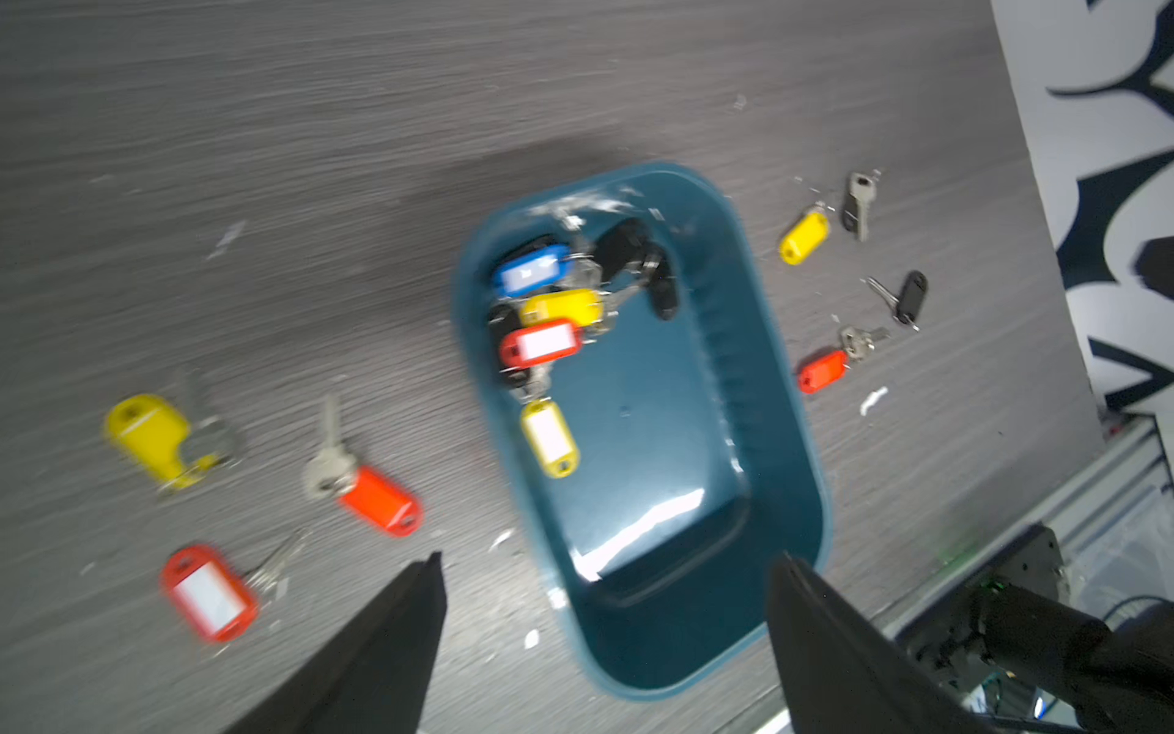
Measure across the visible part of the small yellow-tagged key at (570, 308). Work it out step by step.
Real span: about 5.1 cm
Edges: (521, 308), (603, 308)
Span in the image = 603 - 521 = 82 px
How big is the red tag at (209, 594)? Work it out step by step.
Real span: about 4.9 cm
Edges: (175, 553), (242, 633)
Span in the image = sqrt((242 - 175)^2 + (633 - 553)^2) = 104 px
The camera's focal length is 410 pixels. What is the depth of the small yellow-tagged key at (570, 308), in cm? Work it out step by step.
Depth = focal length * real span / span in the image = 410 * 5.1 / 82 = 25.5 cm
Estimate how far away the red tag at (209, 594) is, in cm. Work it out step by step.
Depth = focal length * real span / span in the image = 410 * 4.9 / 104 = 19.3 cm
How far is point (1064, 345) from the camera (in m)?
0.421
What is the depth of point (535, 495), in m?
0.243
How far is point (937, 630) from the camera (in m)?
0.332
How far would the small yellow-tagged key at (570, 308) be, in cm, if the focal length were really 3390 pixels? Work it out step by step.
Depth = focal length * real span / span in the image = 3390 * 5.1 / 82 = 210.8 cm
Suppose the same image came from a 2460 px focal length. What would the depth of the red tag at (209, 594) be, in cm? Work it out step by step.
Depth = focal length * real span / span in the image = 2460 * 4.9 / 104 = 115.9 cm
